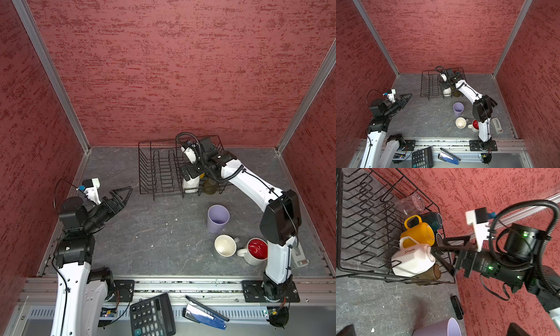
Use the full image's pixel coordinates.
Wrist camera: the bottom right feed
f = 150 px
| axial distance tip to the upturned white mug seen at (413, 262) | 0.292 m. |
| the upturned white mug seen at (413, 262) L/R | Left. |
